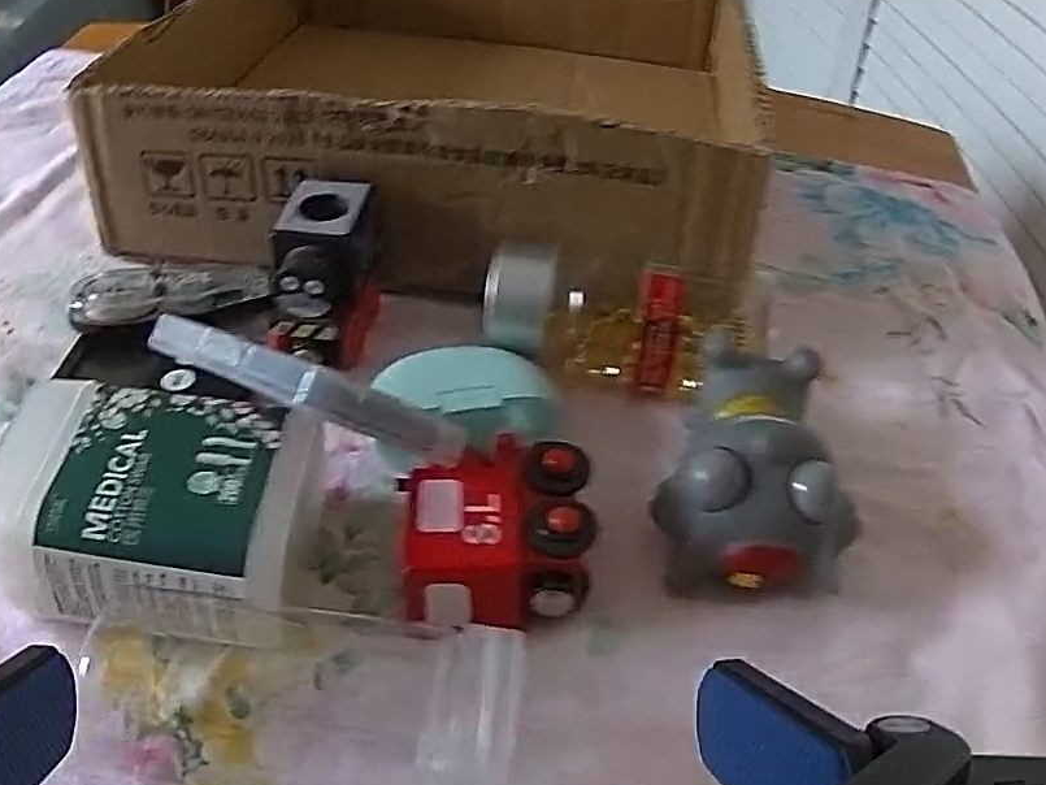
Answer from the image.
Taking the red toy train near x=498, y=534 as the reference point, is the grey toy to the right or to the left in the picture?
A: right
B: left
-> A
Would the red toy train be too wide to fit between fingers spread 4 inches apart?
A: No
B: Yes
-> A
